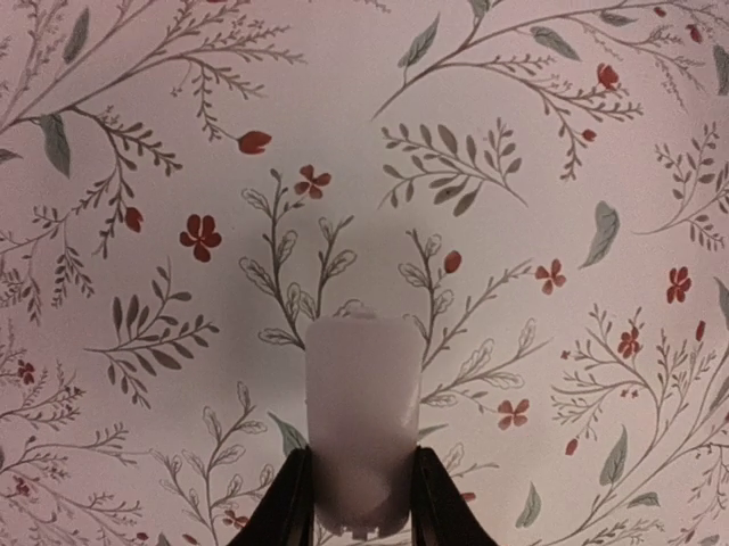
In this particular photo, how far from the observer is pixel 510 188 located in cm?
13.0

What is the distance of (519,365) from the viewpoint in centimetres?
13.4

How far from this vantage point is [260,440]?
0.139 m

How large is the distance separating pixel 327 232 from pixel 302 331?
36 millimetres

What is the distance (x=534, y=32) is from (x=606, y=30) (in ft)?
0.125

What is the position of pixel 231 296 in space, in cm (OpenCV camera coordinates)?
(-4.7, 1.0, 13.5)

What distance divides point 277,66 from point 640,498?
26.0cm

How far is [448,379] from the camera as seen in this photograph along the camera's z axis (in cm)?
13.5

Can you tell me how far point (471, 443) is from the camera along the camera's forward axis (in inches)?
5.40

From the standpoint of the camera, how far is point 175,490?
14.3cm

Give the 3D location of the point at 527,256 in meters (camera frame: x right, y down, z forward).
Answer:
(0.060, -0.004, 0.131)

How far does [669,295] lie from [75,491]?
12.08 inches

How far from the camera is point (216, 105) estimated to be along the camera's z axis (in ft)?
0.426

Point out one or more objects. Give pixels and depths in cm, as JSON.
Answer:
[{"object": "small white plastic cover", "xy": [361, 398], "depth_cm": 8.9}]

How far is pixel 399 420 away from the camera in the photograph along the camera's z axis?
0.089 m
